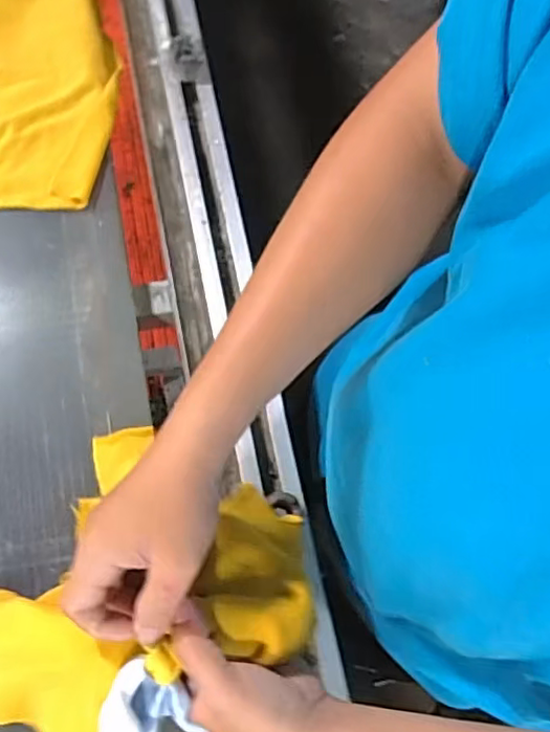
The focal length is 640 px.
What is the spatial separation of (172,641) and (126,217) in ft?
2.462

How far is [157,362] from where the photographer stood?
0.863 m

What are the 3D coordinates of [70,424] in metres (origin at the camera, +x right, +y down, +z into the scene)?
(-0.195, 0.056, 0.572)

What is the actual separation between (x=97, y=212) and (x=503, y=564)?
20.52 inches

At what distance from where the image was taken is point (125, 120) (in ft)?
3.484

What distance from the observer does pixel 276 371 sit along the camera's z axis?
15.25 inches

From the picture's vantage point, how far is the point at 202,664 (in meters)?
0.375

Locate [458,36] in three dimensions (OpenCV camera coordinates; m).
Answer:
(0.079, -0.149, 0.315)

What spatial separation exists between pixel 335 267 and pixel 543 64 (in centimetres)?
14.3

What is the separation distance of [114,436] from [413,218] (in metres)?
0.328

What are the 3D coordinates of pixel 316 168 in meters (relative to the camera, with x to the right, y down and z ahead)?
(0.019, -0.113, 0.382)

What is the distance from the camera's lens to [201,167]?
682 mm

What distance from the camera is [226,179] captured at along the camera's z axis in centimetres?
65.8

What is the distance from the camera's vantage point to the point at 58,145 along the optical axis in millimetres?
666

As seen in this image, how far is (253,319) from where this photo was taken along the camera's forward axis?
37.6 centimetres

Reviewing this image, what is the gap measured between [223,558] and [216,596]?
2.8 cm

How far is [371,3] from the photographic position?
1.896m
